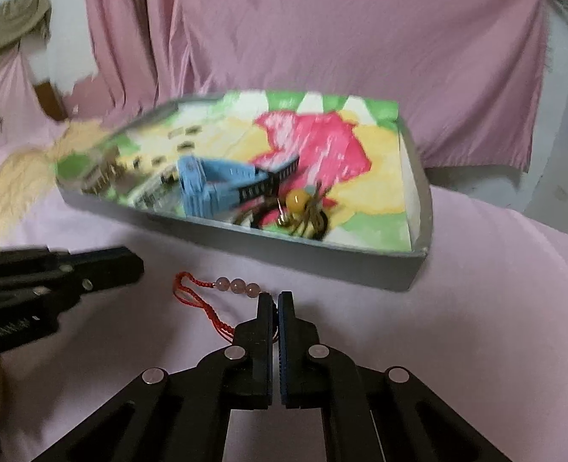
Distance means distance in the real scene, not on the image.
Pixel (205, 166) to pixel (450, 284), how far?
Around 20.8 cm, point to point.
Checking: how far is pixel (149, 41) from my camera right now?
About 96.9 cm.
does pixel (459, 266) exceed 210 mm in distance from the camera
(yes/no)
No.
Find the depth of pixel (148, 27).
90.7 cm or so.
